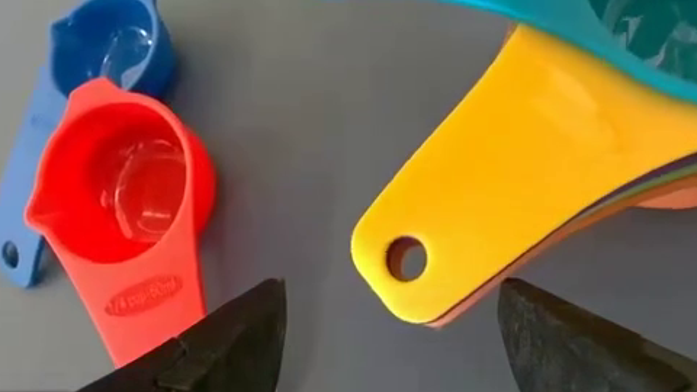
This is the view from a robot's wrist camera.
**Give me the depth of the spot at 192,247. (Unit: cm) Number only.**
14.7

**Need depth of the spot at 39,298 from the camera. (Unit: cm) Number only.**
18.2

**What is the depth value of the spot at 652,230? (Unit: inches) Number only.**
5.4

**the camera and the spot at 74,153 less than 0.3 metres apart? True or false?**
true

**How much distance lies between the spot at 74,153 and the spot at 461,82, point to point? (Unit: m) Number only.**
0.139

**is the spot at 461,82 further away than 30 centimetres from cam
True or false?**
false

